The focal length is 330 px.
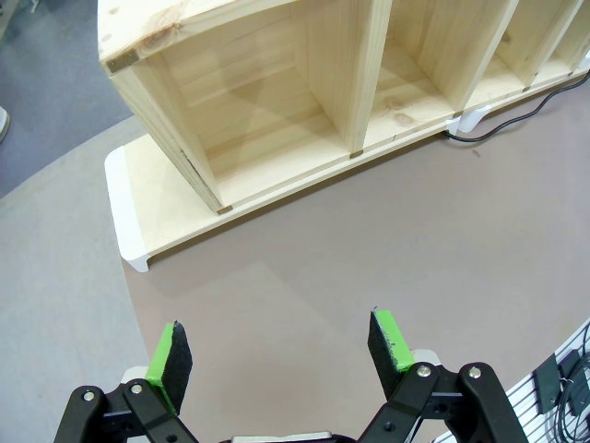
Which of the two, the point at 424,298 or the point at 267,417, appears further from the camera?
the point at 424,298

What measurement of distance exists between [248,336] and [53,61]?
4.540 feet

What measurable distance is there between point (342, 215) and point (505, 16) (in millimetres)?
349

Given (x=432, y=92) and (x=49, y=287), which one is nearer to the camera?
(x=432, y=92)

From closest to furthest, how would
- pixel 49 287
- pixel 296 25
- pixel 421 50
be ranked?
pixel 296 25
pixel 421 50
pixel 49 287

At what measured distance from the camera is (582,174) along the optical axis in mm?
476

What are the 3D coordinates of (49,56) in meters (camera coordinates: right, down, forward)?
(-1.010, -0.698, 0.979)

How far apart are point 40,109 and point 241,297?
4.797 feet

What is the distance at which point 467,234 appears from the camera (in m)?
0.459

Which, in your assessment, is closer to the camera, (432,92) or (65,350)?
(432,92)

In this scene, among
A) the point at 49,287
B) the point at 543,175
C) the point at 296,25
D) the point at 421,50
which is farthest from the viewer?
the point at 49,287

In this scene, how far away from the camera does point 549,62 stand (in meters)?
0.482

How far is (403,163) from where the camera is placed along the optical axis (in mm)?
499

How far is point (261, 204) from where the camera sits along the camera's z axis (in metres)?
0.446

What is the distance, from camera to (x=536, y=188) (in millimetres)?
473

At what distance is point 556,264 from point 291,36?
54.9 cm

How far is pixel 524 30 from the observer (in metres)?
0.397

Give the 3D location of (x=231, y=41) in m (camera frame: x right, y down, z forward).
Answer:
(-0.084, -0.247, 0.394)

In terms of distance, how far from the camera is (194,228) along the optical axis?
0.432 m

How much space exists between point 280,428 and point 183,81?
49.9 cm

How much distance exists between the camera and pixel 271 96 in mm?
472

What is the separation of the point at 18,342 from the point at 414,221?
1798mm

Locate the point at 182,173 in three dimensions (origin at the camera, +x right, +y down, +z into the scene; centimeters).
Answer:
(-11.1, -5.3, 31.7)
